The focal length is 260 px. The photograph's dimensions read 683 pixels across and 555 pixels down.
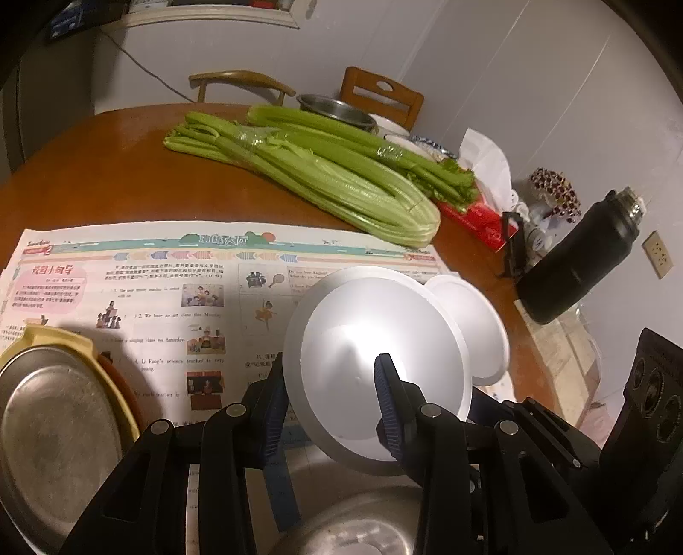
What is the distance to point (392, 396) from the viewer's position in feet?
0.294

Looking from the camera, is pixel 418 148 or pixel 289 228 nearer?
pixel 289 228

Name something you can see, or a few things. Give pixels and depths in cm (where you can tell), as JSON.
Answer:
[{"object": "newspaper", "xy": [150, 277], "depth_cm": 17.7}, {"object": "steel plate", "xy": [56, 427]}, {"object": "table", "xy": [107, 170]}, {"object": "steel dish", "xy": [363, 525]}, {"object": "white foam bowl", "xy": [376, 342], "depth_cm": 16.8}]

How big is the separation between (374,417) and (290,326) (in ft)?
0.256

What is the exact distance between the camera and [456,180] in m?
0.306

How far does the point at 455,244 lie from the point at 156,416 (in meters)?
0.427

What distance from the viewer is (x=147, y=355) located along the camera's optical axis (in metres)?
0.145

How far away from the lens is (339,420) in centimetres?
13.4

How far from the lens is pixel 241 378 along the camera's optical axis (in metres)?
0.164

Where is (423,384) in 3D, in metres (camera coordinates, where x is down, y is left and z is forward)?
(0.057, -0.054, 0.151)

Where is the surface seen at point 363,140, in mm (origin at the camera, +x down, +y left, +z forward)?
(-222, -39, 340)

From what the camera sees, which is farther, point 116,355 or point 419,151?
point 419,151

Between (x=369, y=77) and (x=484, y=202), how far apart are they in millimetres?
903

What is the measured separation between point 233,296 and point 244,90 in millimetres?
1194

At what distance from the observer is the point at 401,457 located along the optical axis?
0.235 ft

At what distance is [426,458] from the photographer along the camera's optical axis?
64 mm

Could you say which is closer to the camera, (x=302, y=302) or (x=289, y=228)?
(x=302, y=302)

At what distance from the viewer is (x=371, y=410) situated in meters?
0.144
